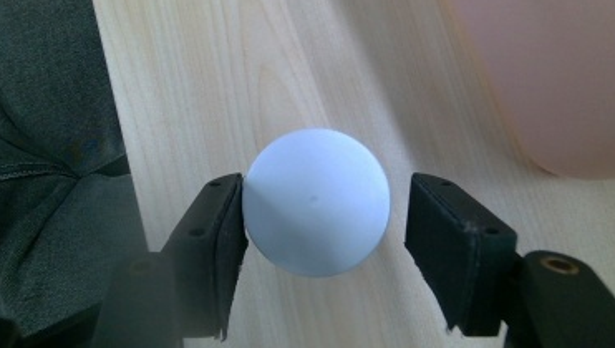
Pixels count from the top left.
**Question:** Q: distance between the box at x=557, y=72 and the white ball at x=315, y=201?
**Answer:** 0.083 m

**Question:** What's the range from the camera to the spot at x=574, y=72?
**Answer:** 0.103 m

**Question:** Estimate how far from the lens the box at x=557, y=72 is.
**Answer:** 0.108 m

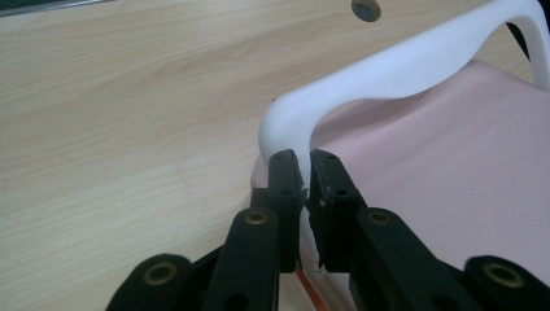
**Question:** Q: distance between the spot at x=171, y=213 and the spot at x=48, y=134?
**Answer:** 0.153 m

**Question:** What's the range from the camera to the spot at x=179, y=135?
**Answer:** 0.320 m

**Question:** Estimate how far from the lens the spot at x=219, y=40 is.
**Answer:** 0.361 m

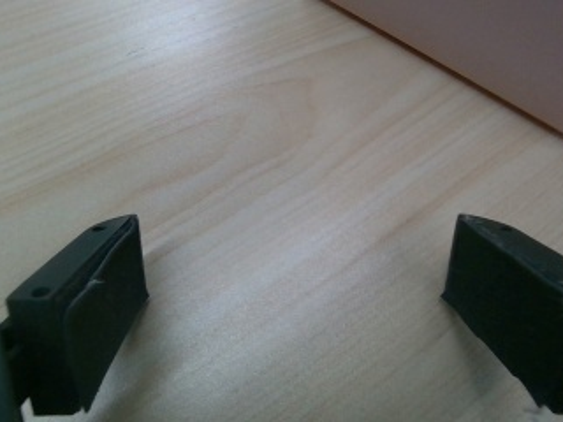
**Question:** Q: distance between the pink rounded plastic carry box at x=500, y=60 and the spot at x=27, y=232?
**Answer:** 0.160 m

**Question:** What's the range from the camera to the pink rounded plastic carry box at x=500, y=60?
**Answer:** 0.132 m

**Question:** Estimate how far from the lens the spot at x=27, y=232 is.
**Answer:** 0.105 m

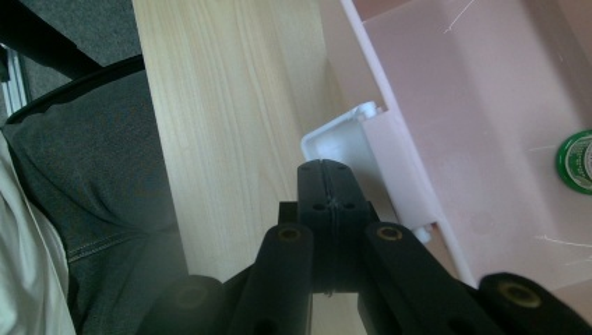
**Question:** Q: distance between the spot at x=141, y=145 and the pink box at x=447, y=119?
**Answer:** 0.286 m

**Question:** What's the range from the camera to the pink box at x=447, y=119?
**Answer:** 0.198 m

**Question:** Estimate how far from the lens the spot at x=254, y=179 is.
**Answer:** 0.221 m

